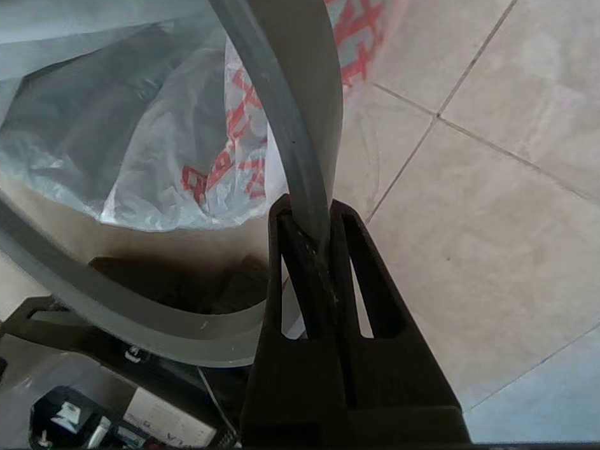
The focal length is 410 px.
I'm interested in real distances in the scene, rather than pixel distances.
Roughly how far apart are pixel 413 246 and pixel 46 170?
1.335ft

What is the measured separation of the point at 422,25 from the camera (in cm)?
36.9

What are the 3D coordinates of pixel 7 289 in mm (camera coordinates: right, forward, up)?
(-644, 881, -143)

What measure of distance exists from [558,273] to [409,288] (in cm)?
17.0

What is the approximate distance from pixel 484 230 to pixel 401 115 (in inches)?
6.51

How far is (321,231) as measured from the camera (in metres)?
0.109

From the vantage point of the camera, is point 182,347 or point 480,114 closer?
point 182,347

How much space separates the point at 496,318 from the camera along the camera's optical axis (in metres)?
0.536

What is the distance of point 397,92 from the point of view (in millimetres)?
409

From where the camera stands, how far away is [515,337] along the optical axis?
0.545m

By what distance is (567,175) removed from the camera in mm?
408

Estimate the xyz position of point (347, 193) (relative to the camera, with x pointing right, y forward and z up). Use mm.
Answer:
(57, 494, 37)

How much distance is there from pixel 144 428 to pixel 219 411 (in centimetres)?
10.3

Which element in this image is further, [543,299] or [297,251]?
[543,299]

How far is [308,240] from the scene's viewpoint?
10.9 cm

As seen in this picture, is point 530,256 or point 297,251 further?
point 530,256

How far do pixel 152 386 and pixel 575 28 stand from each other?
1.609ft

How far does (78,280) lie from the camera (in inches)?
8.66

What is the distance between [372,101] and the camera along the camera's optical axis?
1.384ft

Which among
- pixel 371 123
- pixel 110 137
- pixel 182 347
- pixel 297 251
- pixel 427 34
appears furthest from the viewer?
pixel 371 123

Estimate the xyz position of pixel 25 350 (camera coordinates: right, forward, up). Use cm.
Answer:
(-29.3, 42.7, -13.4)

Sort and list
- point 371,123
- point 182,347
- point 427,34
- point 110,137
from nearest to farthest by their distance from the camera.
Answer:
point 182,347 < point 110,137 < point 427,34 < point 371,123

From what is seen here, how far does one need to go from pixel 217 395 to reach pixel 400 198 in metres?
0.291
